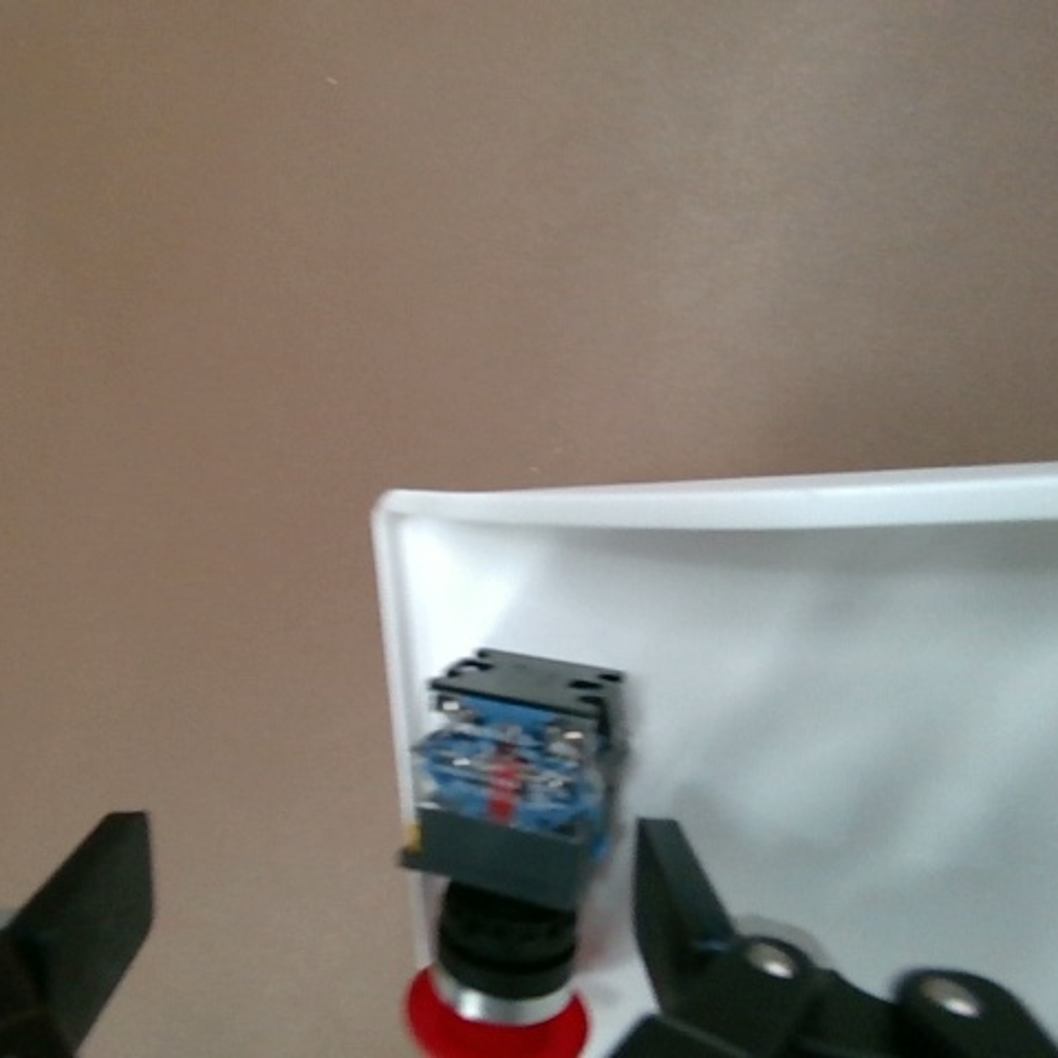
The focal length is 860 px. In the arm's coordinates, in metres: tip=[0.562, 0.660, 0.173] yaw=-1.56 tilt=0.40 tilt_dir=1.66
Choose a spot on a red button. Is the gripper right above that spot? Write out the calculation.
Red button: at (508, 849)
Going straight down, the gripper lands at: (422, 820)
Error right in the image: about 0.018 m
Error up in the image: about -0.002 m
Image right, in the arm's axes = (cos(yaw), sin(yaw)) = (cos(-1.56), sin(-1.56)) = (0.011, -1.000)
Image up, in the arm's axes = (-sin(yaw), cos(yaw)) = (1.000, 0.011)
Move = error right * image right + error up * image up = 0.018 * (0.011, -1.000) + (-0.002) * (1.000, 0.011) = (-0.002, -0.018) m
Goal = tip + move = (0.562, 0.660) + (-0.002, -0.018) = (0.560, 0.642) m
Length of the move = sqrt((-0.002)^2 + (-0.018)^2) = 0.018 m
Lined up (within 0.02 m)? 0.018 < 0.02, so yes
